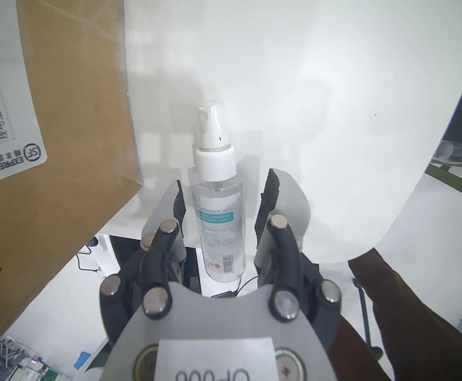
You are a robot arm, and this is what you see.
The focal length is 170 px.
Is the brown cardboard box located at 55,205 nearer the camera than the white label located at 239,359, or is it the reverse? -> the white label
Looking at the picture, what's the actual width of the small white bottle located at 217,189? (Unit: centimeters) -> 3.3 centimeters
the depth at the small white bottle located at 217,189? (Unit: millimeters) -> 107 millimeters
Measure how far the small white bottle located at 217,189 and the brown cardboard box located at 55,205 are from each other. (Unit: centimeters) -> 8.0 centimeters
